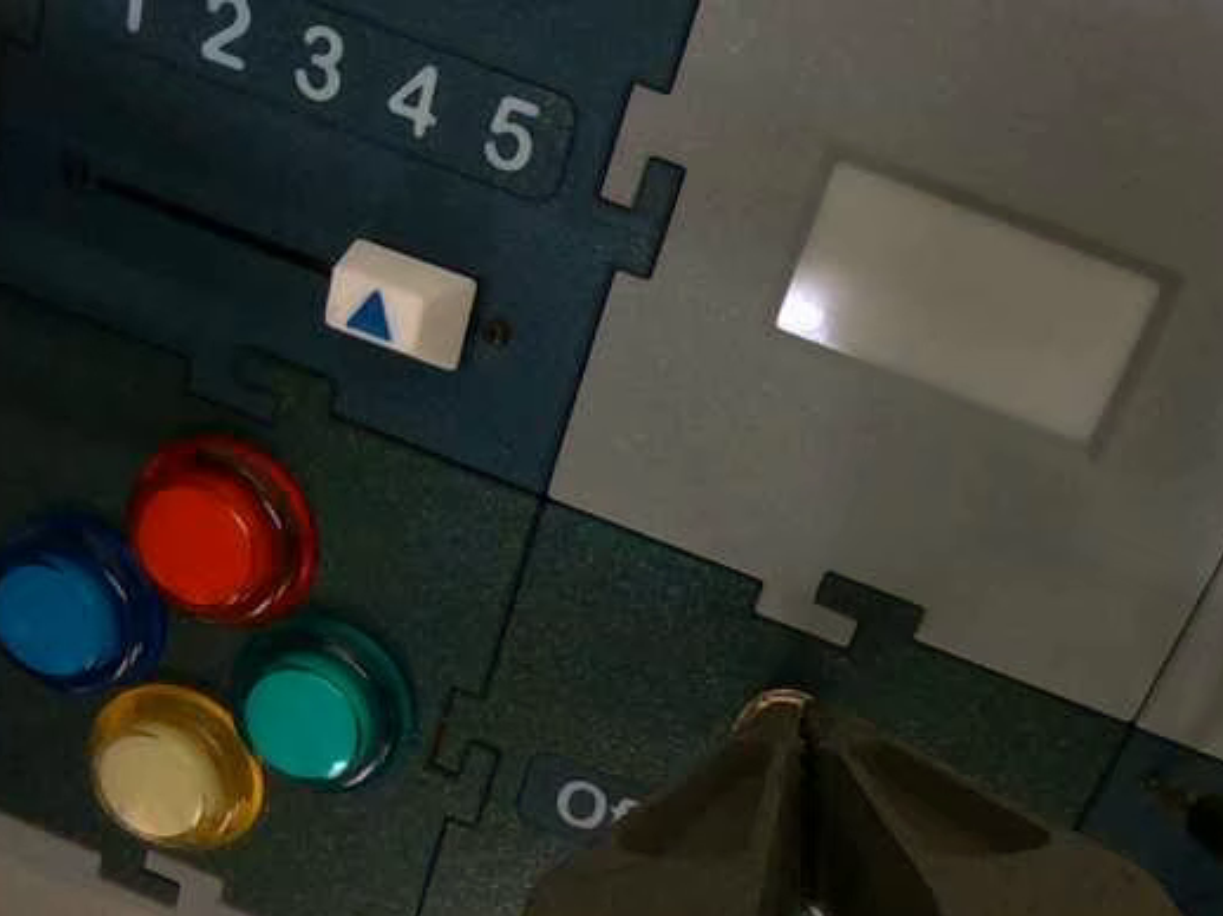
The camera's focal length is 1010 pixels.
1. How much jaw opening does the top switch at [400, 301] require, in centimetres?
2.0cm
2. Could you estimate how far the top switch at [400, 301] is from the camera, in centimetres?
14.2cm
